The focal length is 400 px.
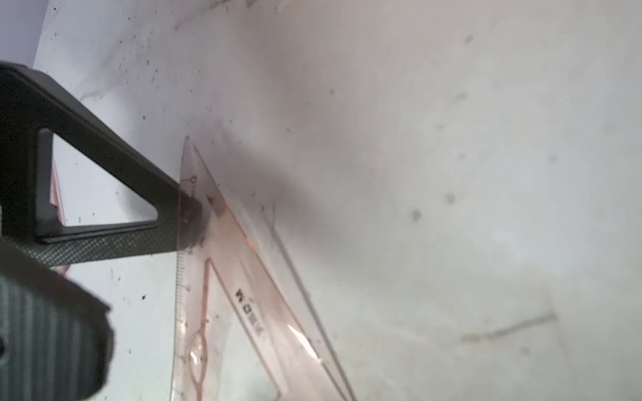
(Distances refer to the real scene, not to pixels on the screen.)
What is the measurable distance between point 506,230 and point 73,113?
11.7 centimetres

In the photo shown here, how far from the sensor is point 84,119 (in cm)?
11.4

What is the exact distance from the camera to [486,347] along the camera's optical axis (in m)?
0.070

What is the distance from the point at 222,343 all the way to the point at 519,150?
82 mm

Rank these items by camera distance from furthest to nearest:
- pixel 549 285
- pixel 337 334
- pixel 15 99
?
pixel 15 99 → pixel 337 334 → pixel 549 285

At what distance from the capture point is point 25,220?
0.385 ft

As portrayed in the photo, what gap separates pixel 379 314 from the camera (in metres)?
0.082

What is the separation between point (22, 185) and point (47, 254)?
2.4 cm

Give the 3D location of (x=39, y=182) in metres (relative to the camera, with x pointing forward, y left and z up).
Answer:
(0.117, 0.095, 0.006)

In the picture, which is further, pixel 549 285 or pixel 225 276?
pixel 225 276

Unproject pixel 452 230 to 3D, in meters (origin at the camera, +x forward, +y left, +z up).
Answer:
(0.076, -0.021, -0.005)

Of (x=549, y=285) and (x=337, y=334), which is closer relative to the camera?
(x=549, y=285)

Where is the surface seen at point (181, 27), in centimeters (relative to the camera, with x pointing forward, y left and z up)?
(15.7, 5.7, 6.5)

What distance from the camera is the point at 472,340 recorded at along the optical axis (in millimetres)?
71

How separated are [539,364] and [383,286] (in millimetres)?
26

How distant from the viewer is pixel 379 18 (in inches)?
3.66

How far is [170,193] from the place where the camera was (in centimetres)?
11.9

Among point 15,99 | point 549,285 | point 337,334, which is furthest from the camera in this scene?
point 15,99

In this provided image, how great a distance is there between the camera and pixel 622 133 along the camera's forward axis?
0.213 ft

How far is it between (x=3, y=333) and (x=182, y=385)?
0.257 ft

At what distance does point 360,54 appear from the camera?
0.311ft

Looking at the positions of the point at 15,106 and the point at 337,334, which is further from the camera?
the point at 15,106

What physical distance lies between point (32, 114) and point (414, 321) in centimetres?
12.2
